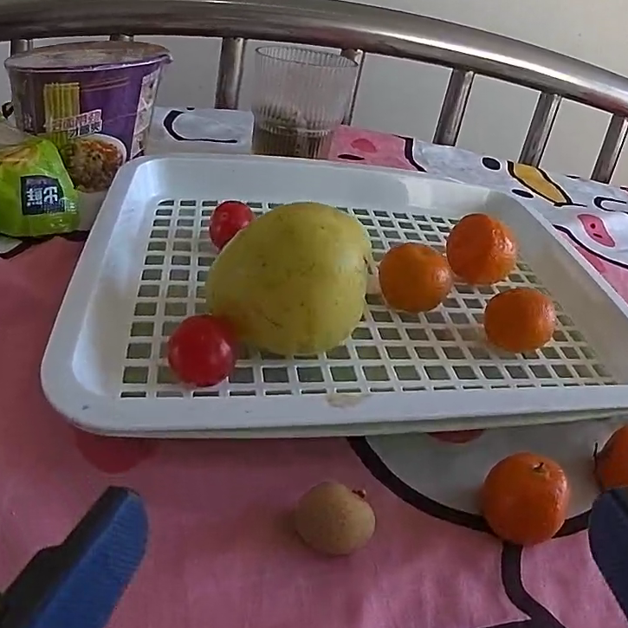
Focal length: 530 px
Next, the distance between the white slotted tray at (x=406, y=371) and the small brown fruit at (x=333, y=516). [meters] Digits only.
0.098
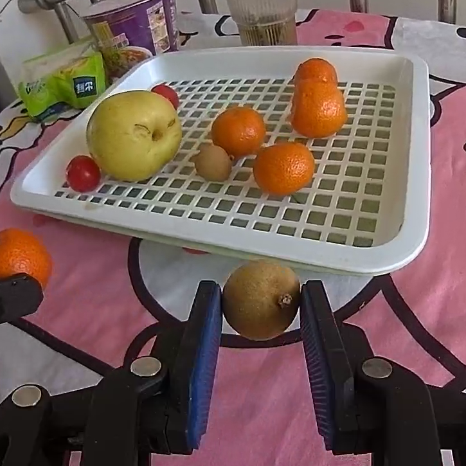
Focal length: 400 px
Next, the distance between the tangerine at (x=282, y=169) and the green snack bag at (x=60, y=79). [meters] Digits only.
0.326
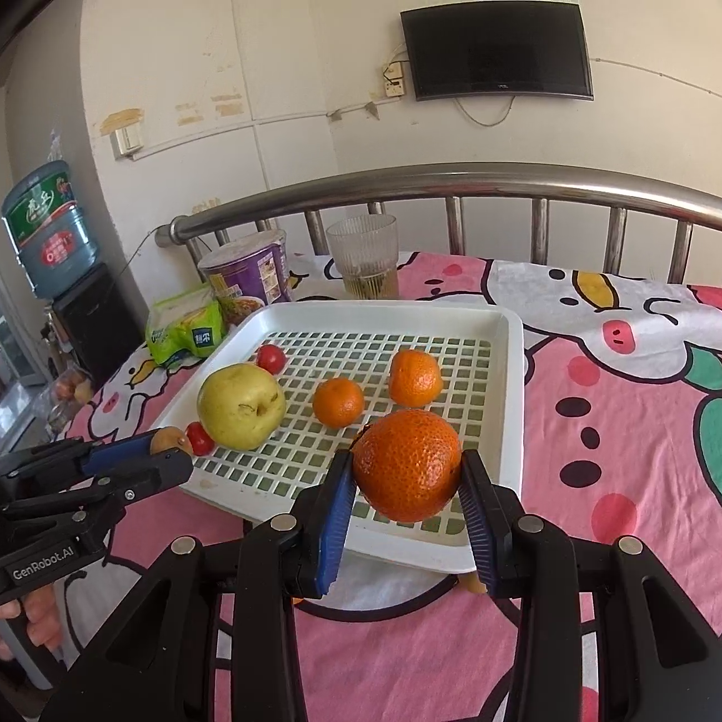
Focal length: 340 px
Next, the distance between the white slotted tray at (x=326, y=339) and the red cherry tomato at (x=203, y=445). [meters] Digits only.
0.176
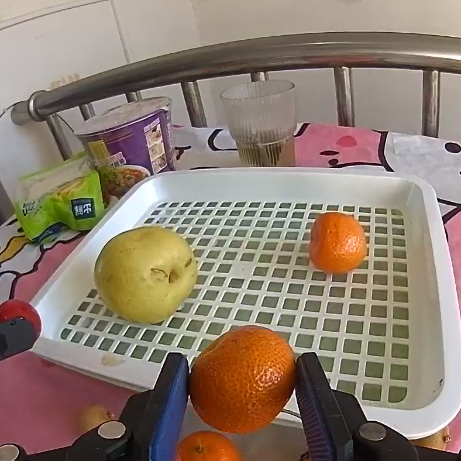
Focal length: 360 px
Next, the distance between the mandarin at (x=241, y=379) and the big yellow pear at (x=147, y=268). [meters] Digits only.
0.133
